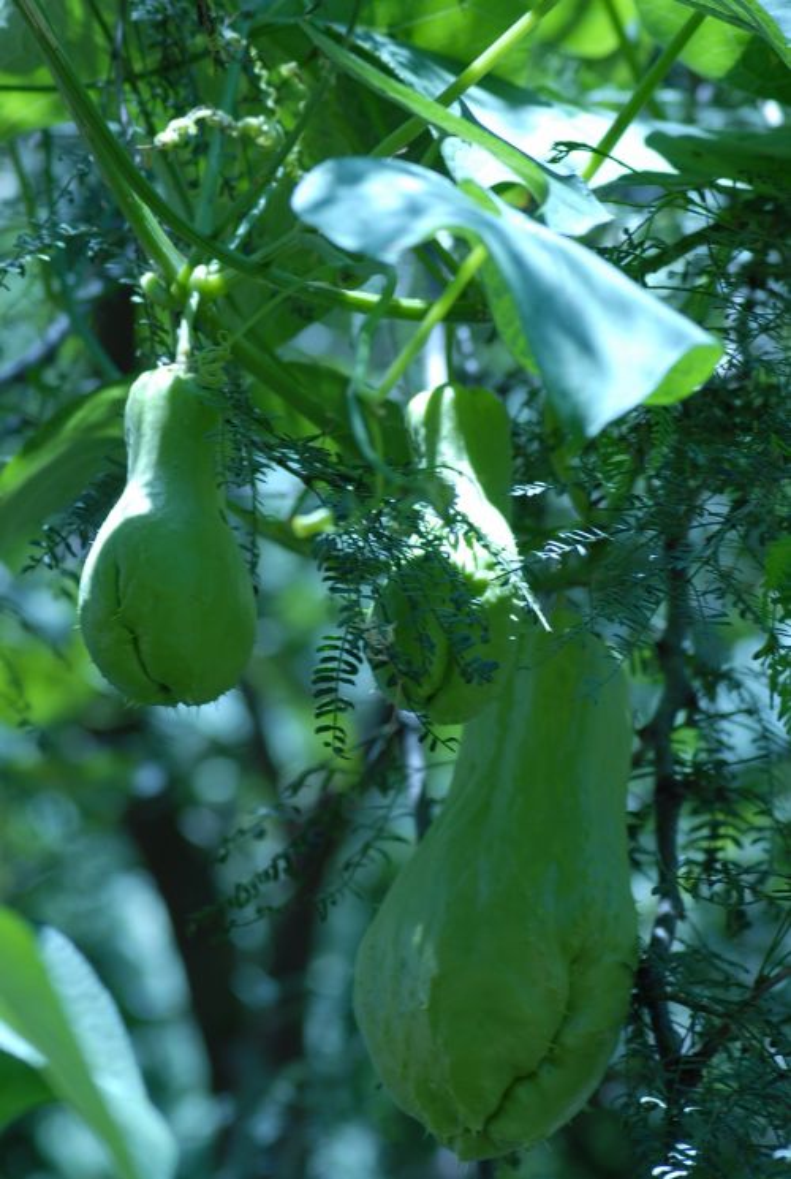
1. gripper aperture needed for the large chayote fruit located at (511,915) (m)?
0.083 metres
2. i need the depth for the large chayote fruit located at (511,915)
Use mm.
913 millimetres
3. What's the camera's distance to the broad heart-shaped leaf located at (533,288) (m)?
0.742 metres
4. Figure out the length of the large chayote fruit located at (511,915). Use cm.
17.8 centimetres
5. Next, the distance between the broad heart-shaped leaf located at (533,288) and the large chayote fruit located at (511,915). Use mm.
255 millimetres
